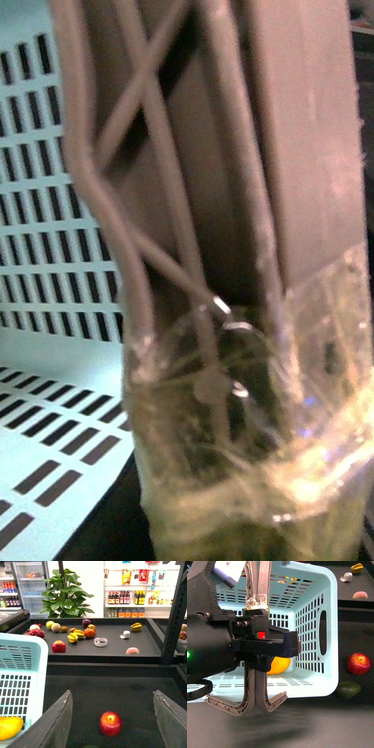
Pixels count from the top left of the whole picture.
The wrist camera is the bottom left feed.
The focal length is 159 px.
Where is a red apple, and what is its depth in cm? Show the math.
Location: (110, 723)
Edge pixels: (110, 711), (110, 736)
Span in pixels = 736 − 711 = 25 px
Physical span ≈ 8.0 cm
Depth = focal length × physical span / span in pixels = 159 × 8.0 / 25 = 50.9 cm
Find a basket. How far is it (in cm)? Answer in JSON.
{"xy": [5, 676], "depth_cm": 50.2}
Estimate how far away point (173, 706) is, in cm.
7.9
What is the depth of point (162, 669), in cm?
79.9
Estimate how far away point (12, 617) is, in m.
1.363
